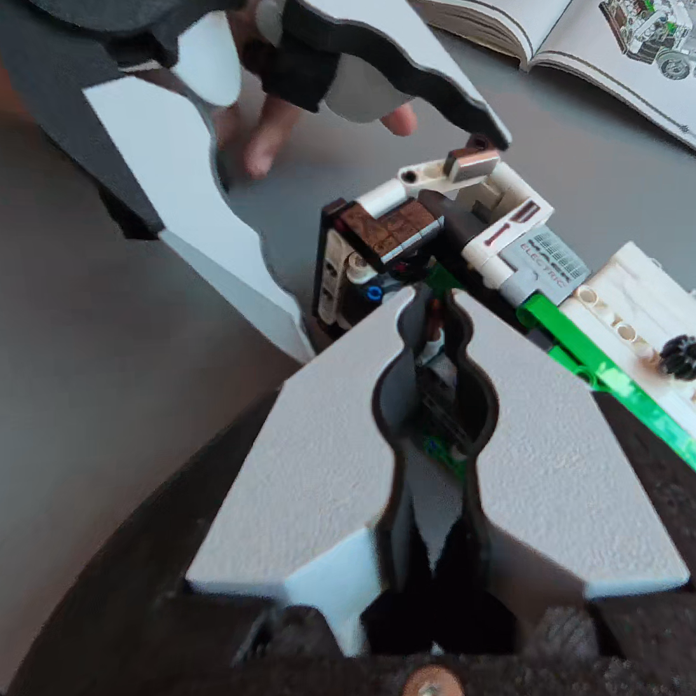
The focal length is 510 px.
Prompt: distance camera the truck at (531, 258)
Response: approximately 14.6 cm

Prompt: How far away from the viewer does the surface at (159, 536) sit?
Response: approximately 7.6 cm

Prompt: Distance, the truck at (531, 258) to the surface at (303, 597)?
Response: approximately 11.6 cm

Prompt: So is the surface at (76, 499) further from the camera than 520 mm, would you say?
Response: no

